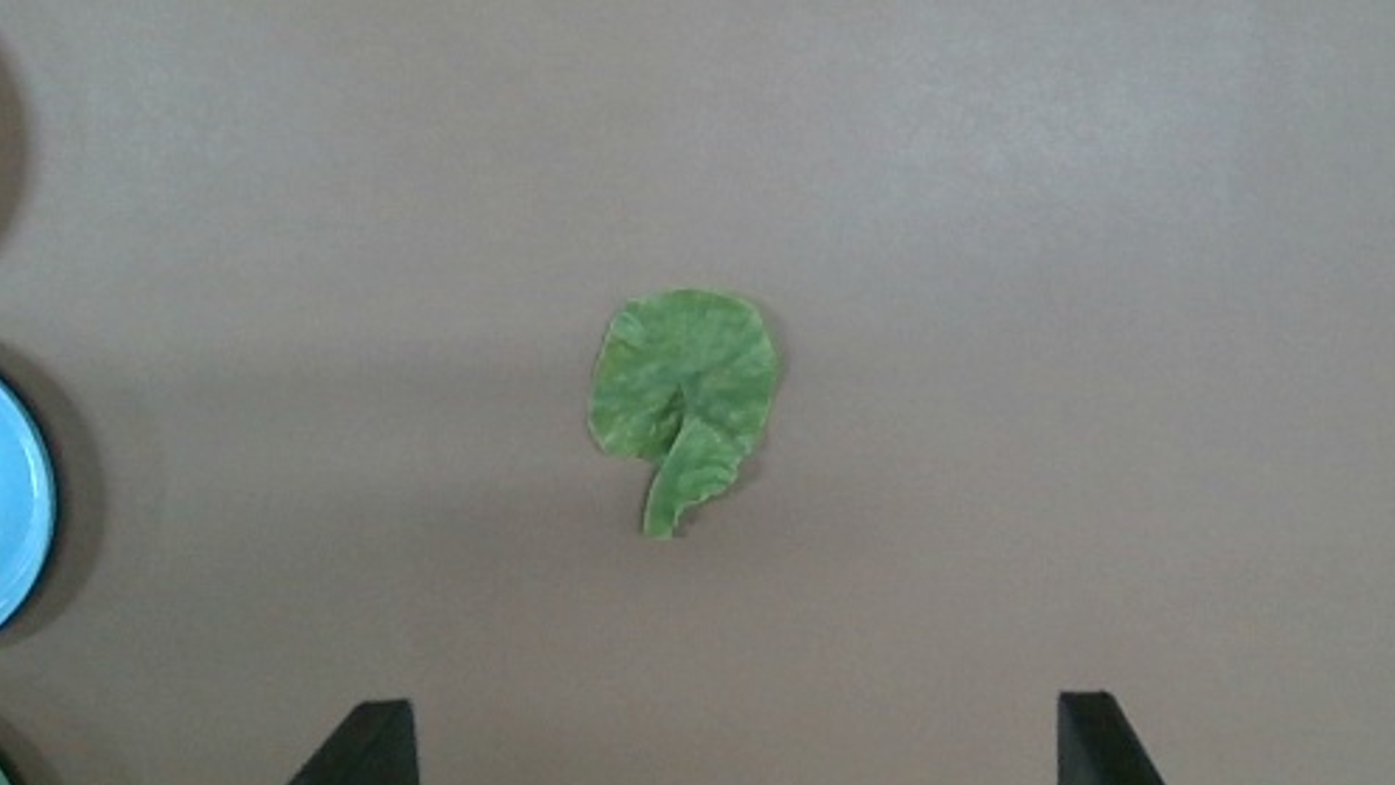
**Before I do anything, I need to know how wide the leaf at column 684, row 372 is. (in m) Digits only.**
0.098

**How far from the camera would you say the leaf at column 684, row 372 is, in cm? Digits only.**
62.7

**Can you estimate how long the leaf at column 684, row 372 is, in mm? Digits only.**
146

